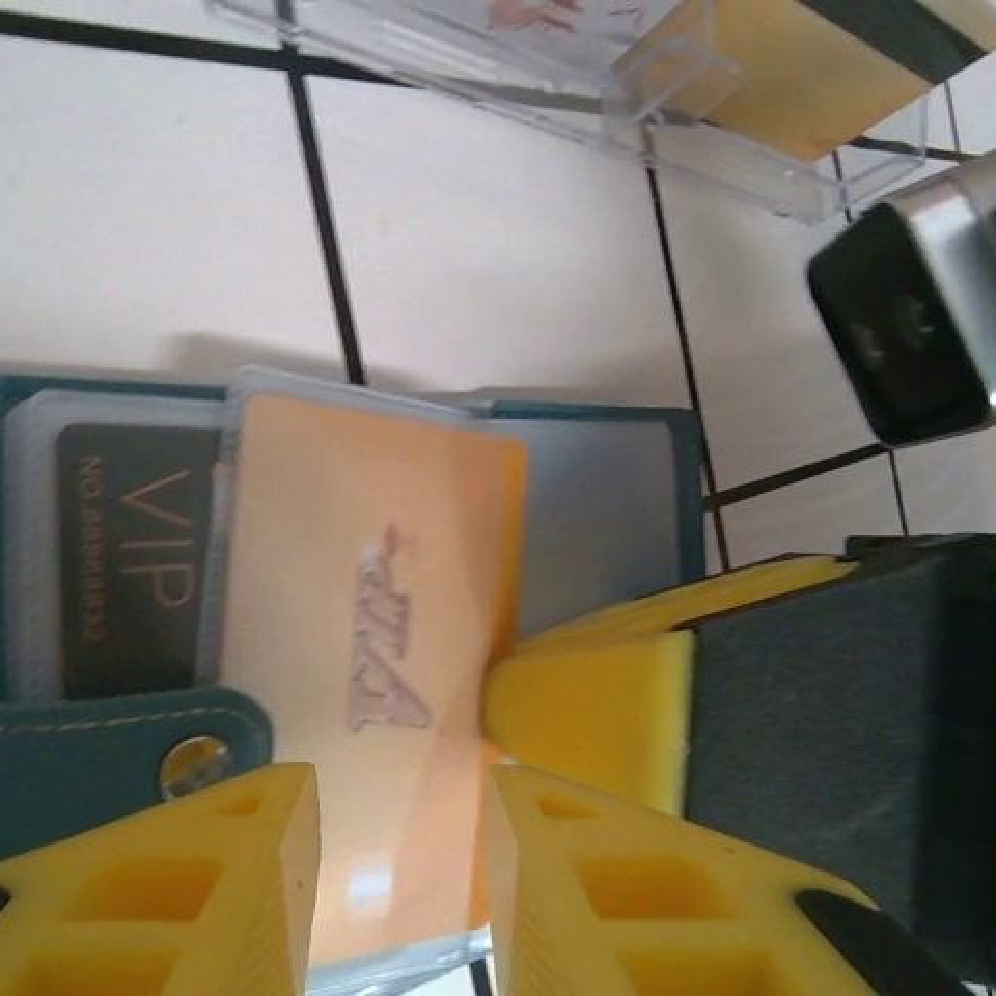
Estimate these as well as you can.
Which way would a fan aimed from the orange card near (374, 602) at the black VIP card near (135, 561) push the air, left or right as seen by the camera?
Left

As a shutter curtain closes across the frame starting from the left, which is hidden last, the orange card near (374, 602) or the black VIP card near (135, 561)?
The orange card

